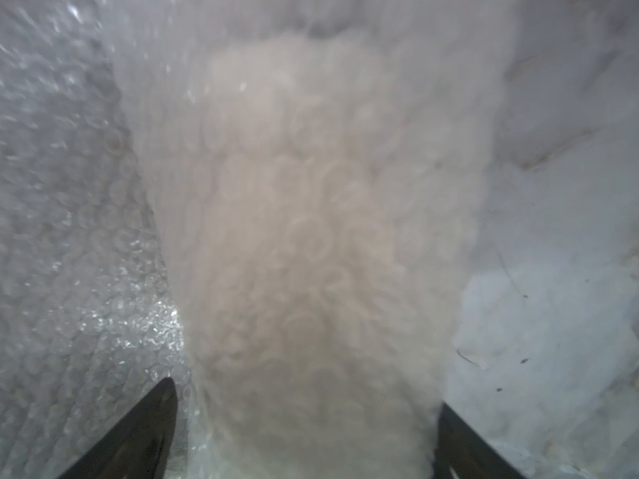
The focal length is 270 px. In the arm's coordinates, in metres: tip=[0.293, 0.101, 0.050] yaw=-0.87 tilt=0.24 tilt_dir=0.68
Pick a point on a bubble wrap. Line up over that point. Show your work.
Bubble wrap: pixel (46, 331)
Going straight down, the gripper lands at: (292, 329)
Gap right in the picture ≈ -0.117 m
Gap up in the picture ≈ 0.001 m
Picture right, in the arm's axes = (cos(yaw), sin(yaw)) = (cos(-0.87), sin(-0.87)) = (0.645, -0.764)
Picture up, in the arm's axes = (-sin(yaw), cos(yaw)) = (0.764, 0.645)
Move = gap right × picture right + gap up × picture up = -0.117 × (0.645, -0.764) + 0.001 × (0.764, 0.645) = (-0.075, 0.090) m
Target = tip + move = (0.293, 0.101) + (-0.075, 0.090) = (0.218, 0.191) m
Distance to move = √((-0.075)² + 0.090²) = 0.117 m
Lined up before moving (within 0.02 m)? 0.117 ≥ 0.02, so no
